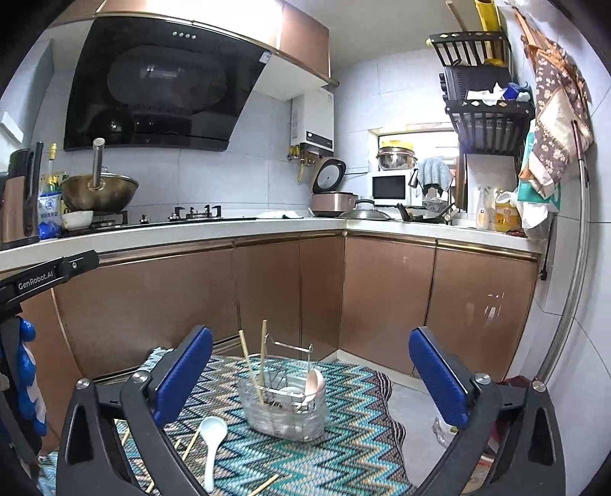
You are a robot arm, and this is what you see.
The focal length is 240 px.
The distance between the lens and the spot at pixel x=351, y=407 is 15.6 in.
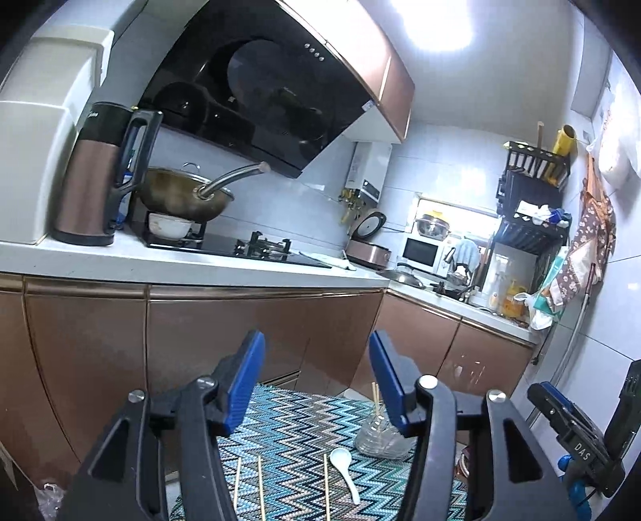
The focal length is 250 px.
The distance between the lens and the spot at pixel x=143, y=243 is 17.3 in.
